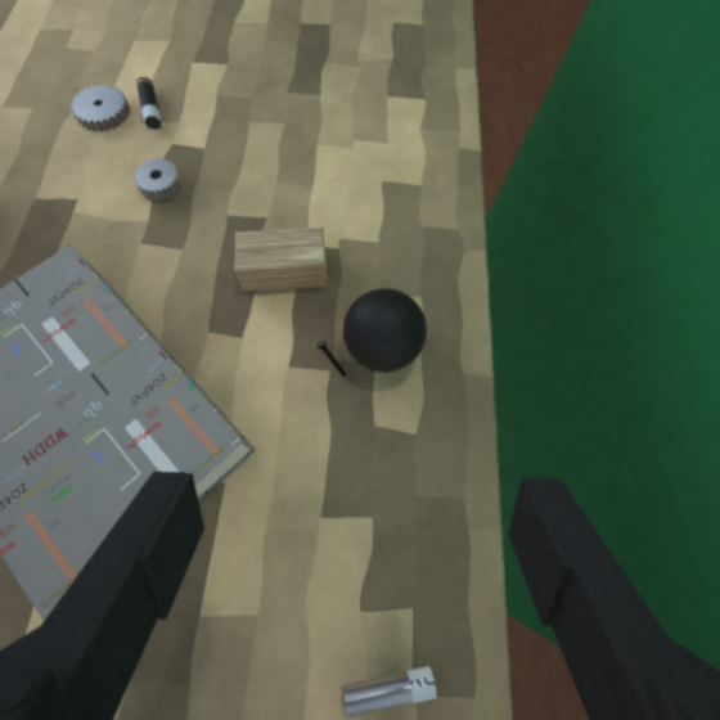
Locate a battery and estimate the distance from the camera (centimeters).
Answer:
(388, 692), 22.1 centimeters

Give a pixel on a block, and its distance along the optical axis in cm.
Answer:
[280, 259], 29.0 cm

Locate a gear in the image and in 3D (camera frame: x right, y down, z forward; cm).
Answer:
[158,180], at (-16.3, -14.6, 33.2)

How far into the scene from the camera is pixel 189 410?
9.72 inches

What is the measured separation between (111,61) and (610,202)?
61.2cm

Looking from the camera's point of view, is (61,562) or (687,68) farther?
(687,68)

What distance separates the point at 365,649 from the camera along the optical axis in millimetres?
239

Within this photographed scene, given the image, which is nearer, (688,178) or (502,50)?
(688,178)

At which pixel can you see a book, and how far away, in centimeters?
(89, 421), 24.3 centimeters

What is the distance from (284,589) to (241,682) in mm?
51

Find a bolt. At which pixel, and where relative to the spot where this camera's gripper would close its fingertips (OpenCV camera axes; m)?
(332,359), offset (-0.019, -0.038, 0.189)

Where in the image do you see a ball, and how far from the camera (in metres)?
(385, 329), 0.249 metres

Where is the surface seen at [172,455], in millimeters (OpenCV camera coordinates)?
(-108, 56, 238)

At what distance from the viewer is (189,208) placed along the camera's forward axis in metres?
0.341

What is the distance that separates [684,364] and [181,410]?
1.541 feet

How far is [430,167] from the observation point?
36.5 cm

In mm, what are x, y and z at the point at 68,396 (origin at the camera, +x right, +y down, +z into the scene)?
(-176, 22, 247)

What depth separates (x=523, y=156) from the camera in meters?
0.887

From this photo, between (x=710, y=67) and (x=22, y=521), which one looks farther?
(x=710, y=67)

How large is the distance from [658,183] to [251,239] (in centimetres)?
47.2

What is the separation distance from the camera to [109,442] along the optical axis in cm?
23.9

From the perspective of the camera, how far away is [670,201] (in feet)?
1.480

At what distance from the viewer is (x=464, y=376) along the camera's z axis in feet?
0.980
